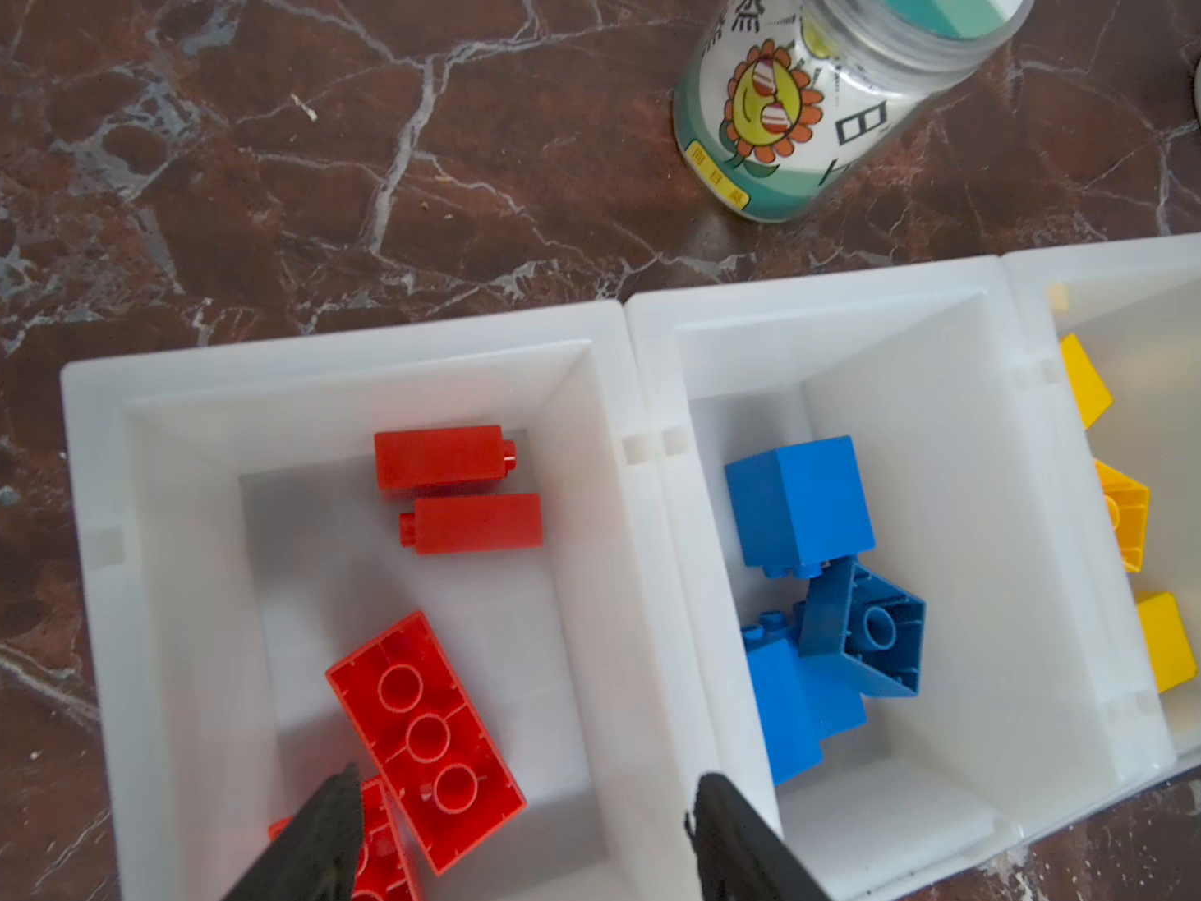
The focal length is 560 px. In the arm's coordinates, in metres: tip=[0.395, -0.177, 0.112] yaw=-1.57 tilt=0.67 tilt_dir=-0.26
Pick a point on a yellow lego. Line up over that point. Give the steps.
Yellow lego: pixel (1173, 662)
Spot straight below the gripper: (471, 718)
Offset right in the picture ≈ 0.273 m
Offset up in the picture ≈ 0.008 m
Picture right, in the arm's axes = (cos(yaw), sin(yaw)) = (cos(-1.57), sin(-1.57)) = (0.001, -1.000)
Picture up, in the arm's axes = (-sin(yaw), cos(yaw)) = (1.000, 0.001)
Move = offset right × picture right + offset up × picture up = 0.273 × (0.001, -1.000) + 0.008 × (1.000, 0.001) = (0.008, -0.273) m
New position = tip + move = (0.395, -0.177) + (0.008, -0.273) = (0.403, -0.450) m
Length of the move = √(0.008² + (-0.273)²) = 0.273 m
Already lined up (within 0.02 m)? 0.273 ≥ 0.02, so no
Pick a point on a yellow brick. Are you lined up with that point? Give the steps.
Yellow brick: pixel (1124, 490)
Spot straight below the gripper: (471, 718)
Offset right in the picture ≈ 0.244 m
Offset up in the picture ≈ 0.069 m
Picture right, in the arm's axes = (cos(yaw), sin(yaw)) = (cos(-1.57), sin(-1.57)) = (0.001, -1.000)
Picture up, in the arm's axes = (-sin(yaw), cos(yaw)) = (1.000, 0.001)
Move = offset right × picture right + offset up × picture up = 0.244 × (0.001, -1.000) + 0.069 × (1.000, 0.001) = (0.069, -0.244) m
New position = tip + move = (0.395, -0.177) + (0.069, -0.244) = (0.464, -0.421) m
Length of the move = √(0.069² + (-0.244)²) = 0.254 m
Lined up (within 0.02 m)? 0.254 ≥ 0.02, so no
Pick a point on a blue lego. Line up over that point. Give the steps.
Blue lego: pixel (801, 511)
Spot straight below the gripper: (471, 718)
Offset right in the picture ≈ 0.110 m
Offset up in the picture ≈ 0.060 m
Picture right, in the arm's axes = (cos(yaw), sin(yaw)) = (cos(-1.57), sin(-1.57)) = (0.001, -1.000)
Picture up, in the arm's axes = (-sin(yaw), cos(yaw)) = (1.000, 0.001)
Move = offset right × picture right + offset up × picture up = 0.110 × (0.001, -1.000) + 0.060 × (1.000, 0.001) = (0.060, -0.110) m
New position = tip + move = (0.395, -0.177) + (0.060, -0.110) = (0.455, -0.287) m
Length of the move = √(0.060² + (-0.110)²) = 0.125 m
Already lined up (within 0.02 m)? 0.125 ≥ 0.02, so no
